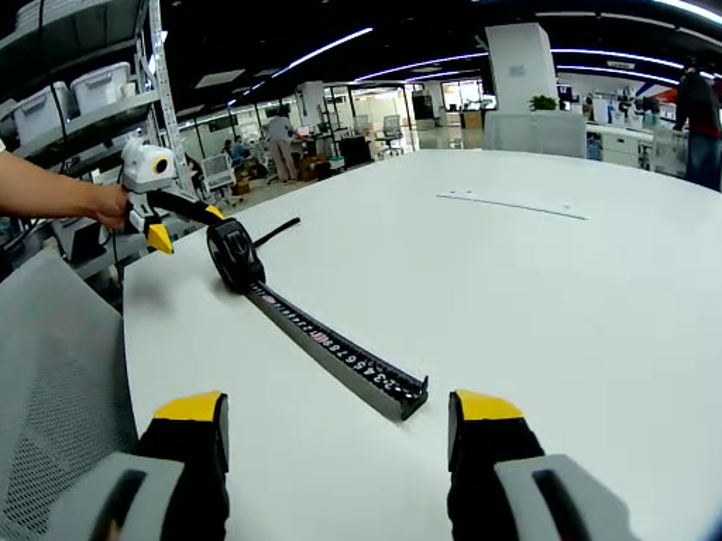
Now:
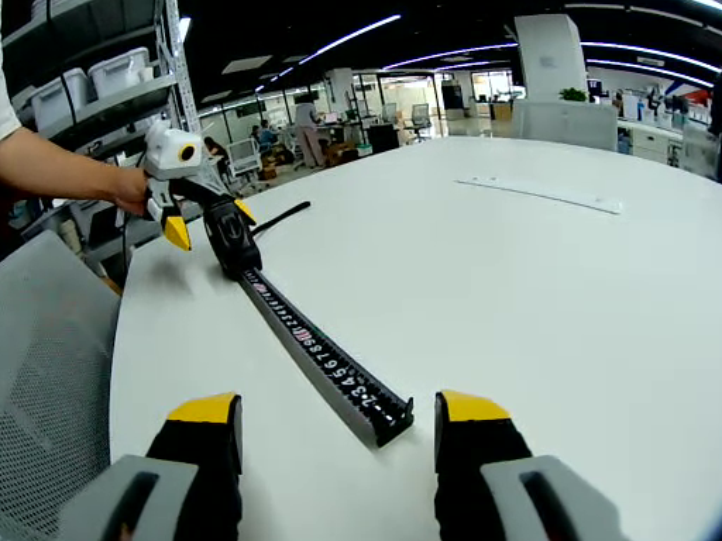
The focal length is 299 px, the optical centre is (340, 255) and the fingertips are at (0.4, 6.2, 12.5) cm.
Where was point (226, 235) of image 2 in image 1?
[232, 252]
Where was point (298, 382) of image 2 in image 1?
[320, 378]
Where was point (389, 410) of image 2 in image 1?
[408, 389]
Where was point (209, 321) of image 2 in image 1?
[222, 333]
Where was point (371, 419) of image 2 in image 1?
[395, 398]
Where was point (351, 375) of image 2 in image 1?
[371, 366]
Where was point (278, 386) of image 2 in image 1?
[304, 383]
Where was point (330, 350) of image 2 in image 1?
[348, 347]
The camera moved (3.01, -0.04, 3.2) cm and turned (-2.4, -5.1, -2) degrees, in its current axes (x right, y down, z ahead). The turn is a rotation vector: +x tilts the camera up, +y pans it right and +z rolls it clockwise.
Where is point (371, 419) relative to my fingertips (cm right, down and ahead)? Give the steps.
Match in image 1: (395, 398)
Lens distortion: large, but it has little effect on this depth
Without the rotation = (395, 398) rotated by (2.4, 5.1, 2) degrees = (417, 388)
Disparity in x = 417 − 371 = 46 px
Pixels from centre = 417 − 340 = 77 px
Depth = (focal length × move right − pixels from centre × move ahead) ÷ disparity = (299 × 3.01 − 77 × 3.2) ÷ 46 = (899.99 − 246.4) ÷ 46 = 653.59 ÷ 46 = 14.2 cm
Right of the camera ≈ 1.7 cm
Down from the camera ≈ 8.8 cm
Offset = (right, down, depth) − fingertips = (1.7, 8.8, 14.2) − (0.4, 6.2, 12.5) = (1.3, 2.6, 1.7) cm
Is that point where the fingertips would close? no
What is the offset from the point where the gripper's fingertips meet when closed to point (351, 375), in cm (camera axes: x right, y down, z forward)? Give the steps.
Match in image 1: (371, 366)
Lens distortion: small
Without the rotation = (371, 366) rotated by (2.4, 5.1, 2) degrees = (394, 355)
Disparity in x = 394 − 351 = 43 px
Pixels from centre = 394 − 340 = 54 px
Depth = (focal length × move right − pixels from centre × move ahead) ÷ disparity = (299 × 3.01 − 54 × 3.2) ÷ 43 = (899.99 − 172.8) ÷ 43 = 727.19 ÷ 43 = 16.9 cm
Right of the camera ≈ 0.7 cm
Down from the camera ≈ 7.2 cm
Offset = (right, down, depth) − fingertips = (0.7, 7.2, 16.9) − (0.4, 6.2, 12.5) = (0.3, 1.0, 4.4) cm
Is that point where the fingertips would close? no
